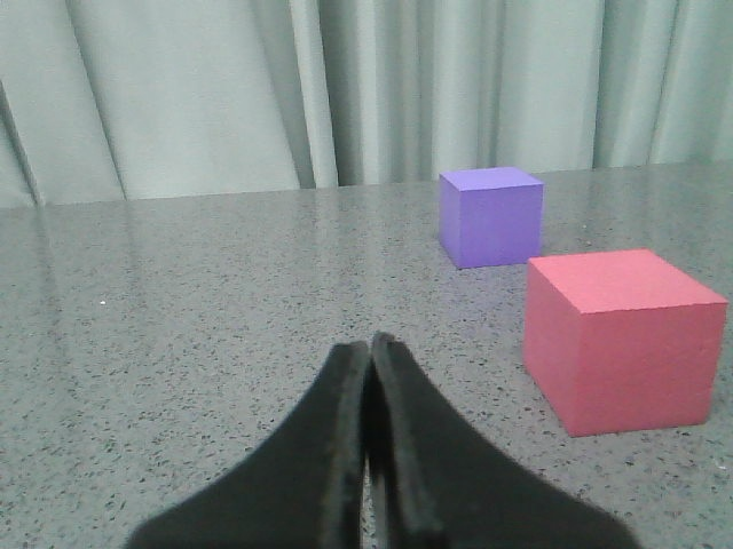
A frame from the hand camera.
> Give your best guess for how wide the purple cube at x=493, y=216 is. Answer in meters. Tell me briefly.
Somewhere near 0.081 meters.
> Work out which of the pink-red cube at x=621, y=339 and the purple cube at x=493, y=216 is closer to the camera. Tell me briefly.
The pink-red cube, I think.
